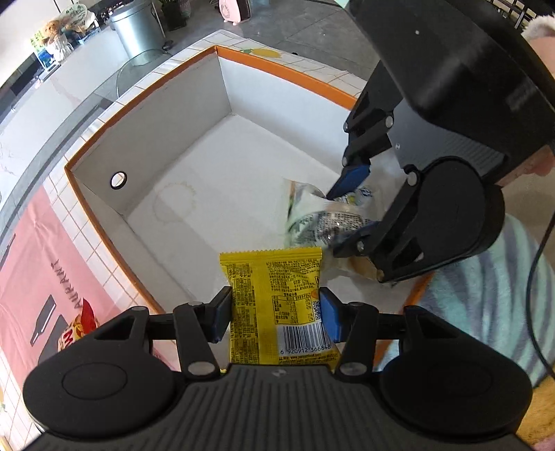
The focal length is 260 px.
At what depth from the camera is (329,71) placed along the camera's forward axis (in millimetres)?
361

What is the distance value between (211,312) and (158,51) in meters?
1.678

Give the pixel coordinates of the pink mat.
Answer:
(37,263)

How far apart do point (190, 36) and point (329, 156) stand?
1.628 meters

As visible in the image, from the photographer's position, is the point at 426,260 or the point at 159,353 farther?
the point at 159,353

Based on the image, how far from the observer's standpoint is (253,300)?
139 millimetres

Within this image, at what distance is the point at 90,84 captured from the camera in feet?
3.474

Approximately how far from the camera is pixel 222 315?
0.115 metres

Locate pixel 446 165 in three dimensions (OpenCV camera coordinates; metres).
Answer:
(0.071, -0.028, 0.091)

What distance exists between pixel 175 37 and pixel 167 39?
62 mm

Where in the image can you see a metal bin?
[138,24]

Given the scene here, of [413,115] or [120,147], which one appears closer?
[413,115]

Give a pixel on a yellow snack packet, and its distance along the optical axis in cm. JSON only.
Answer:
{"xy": [277, 305], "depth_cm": 13.8}

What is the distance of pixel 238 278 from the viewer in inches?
5.68

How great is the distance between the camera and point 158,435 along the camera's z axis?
35 mm

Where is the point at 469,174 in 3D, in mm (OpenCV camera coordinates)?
(75, -23, 80)

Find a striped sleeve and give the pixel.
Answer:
[486,291]

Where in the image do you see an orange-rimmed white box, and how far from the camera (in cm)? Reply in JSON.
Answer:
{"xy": [152, 146], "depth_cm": 26.2}

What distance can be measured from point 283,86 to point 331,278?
7.74 inches

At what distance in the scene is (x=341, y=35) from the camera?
1.134m

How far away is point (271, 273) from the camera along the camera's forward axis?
147 mm

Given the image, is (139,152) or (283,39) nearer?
(139,152)
